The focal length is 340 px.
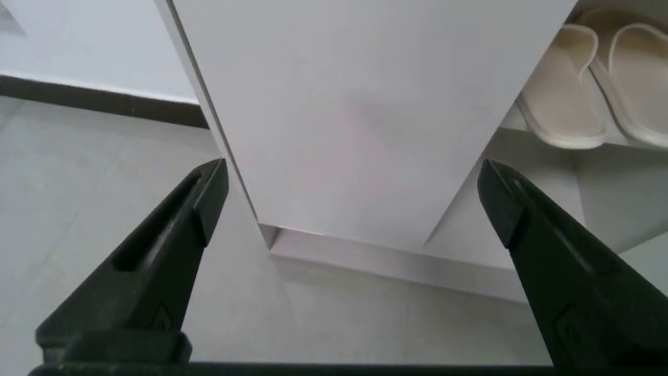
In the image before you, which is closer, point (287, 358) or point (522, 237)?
point (522, 237)

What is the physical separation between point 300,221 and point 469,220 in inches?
10.63

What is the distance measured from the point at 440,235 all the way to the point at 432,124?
0.926ft

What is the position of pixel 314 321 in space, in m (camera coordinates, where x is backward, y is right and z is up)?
(-0.621, -0.029, -0.249)

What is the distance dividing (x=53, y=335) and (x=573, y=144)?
0.408m

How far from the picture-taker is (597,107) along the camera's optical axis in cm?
36.6

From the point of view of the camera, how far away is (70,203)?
732mm

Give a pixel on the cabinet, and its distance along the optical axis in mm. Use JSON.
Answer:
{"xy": [344, 85], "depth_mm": 279}

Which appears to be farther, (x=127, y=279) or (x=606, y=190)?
(x=606, y=190)

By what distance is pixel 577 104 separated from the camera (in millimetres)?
360

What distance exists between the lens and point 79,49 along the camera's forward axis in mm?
693

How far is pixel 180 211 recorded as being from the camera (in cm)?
9.7

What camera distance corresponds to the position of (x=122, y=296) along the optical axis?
0.235 feet

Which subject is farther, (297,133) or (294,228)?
(294,228)

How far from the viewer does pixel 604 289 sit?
2.90 inches

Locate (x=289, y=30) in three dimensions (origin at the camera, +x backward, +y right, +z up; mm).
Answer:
(-246, -30, 113)

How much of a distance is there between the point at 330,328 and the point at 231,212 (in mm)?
308

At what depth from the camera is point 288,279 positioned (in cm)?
65.4
